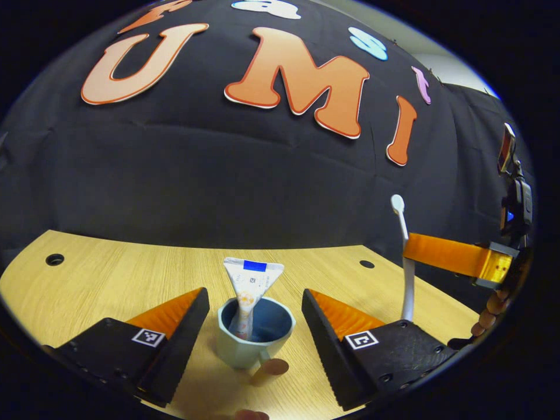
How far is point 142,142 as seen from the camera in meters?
0.302

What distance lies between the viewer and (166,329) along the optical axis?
0.223 feet

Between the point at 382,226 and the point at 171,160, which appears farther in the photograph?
the point at 382,226

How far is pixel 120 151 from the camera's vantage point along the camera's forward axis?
0.286 m

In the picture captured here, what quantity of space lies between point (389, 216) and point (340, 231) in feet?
0.983

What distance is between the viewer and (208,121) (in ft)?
1.118

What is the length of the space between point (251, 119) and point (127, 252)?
0.477 m

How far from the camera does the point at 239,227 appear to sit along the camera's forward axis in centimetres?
48.6

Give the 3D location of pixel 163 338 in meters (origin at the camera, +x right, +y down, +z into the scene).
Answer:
(-0.053, 0.071, 0.056)

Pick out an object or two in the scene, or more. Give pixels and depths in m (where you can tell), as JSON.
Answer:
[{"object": "cup", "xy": [255, 338]}, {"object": "bench", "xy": [114, 280], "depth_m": 0.236}, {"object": "toothpaste", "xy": [250, 286]}]

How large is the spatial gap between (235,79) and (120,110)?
278 mm

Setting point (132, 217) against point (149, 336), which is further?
point (132, 217)

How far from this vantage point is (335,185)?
1.783 ft

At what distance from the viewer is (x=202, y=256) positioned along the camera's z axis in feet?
1.443

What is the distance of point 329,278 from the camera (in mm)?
469

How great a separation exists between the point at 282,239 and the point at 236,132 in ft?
1.198

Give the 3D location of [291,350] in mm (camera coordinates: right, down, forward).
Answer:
(30, 250, 216)

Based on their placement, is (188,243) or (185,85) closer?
(185,85)
